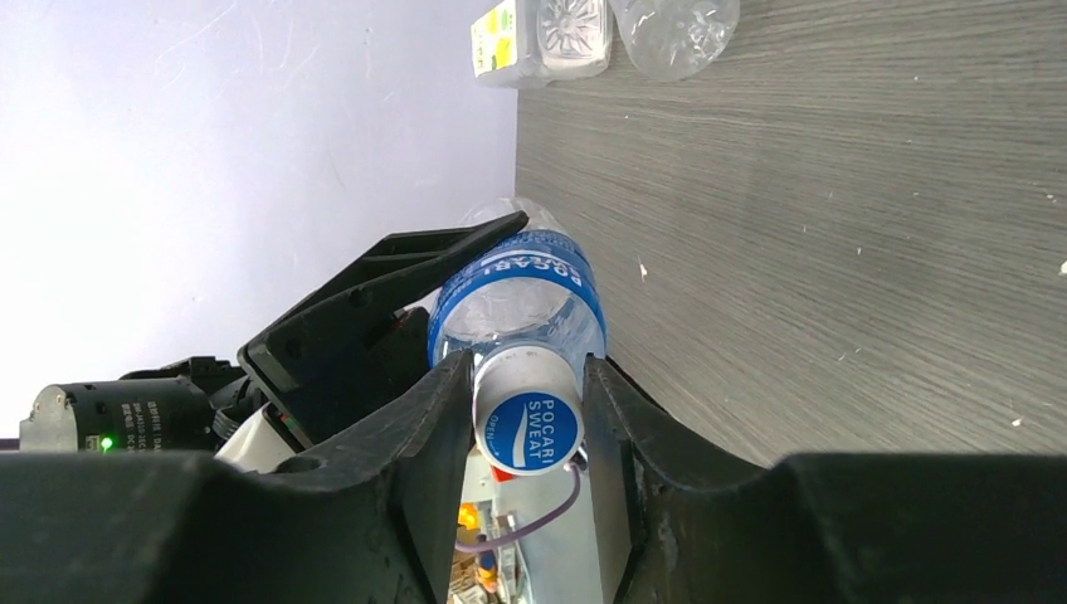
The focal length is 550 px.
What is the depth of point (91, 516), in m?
0.031
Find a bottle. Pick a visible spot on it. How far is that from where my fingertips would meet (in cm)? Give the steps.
Where the fingertips would meet: at (525, 365), depth ~ 14.9 cm
Bottle: at (676, 32), depth ~ 30.0 cm
Ahead = object depth - fingertip depth = 30.0 - 14.9 = 15.1 cm
Right of the fingertips ~ 8.1 cm
Down from the fingertips ~ -16.8 cm
Distance = sqrt(ahead**2 + right**2 + down**2) = sqrt(15.1**2 + 8.1**2 + (-16.8)**2) = 24.0 cm
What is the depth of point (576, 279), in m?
0.187
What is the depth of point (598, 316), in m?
0.186
